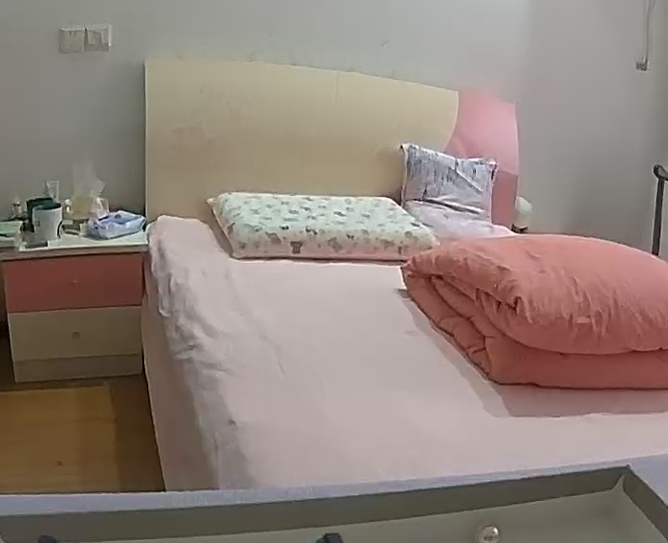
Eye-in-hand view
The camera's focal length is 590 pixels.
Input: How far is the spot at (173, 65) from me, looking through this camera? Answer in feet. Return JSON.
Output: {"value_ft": 6.2}
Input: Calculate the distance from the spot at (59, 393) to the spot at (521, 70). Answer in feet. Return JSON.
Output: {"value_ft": 7.4}
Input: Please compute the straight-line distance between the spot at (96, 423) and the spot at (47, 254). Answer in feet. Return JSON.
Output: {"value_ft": 1.8}
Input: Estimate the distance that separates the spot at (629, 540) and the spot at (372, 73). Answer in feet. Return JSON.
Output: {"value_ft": 7.0}
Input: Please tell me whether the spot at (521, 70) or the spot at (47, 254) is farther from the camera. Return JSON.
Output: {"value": "spot at (521, 70)"}
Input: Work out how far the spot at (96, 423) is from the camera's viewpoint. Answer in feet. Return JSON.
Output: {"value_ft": 5.1}
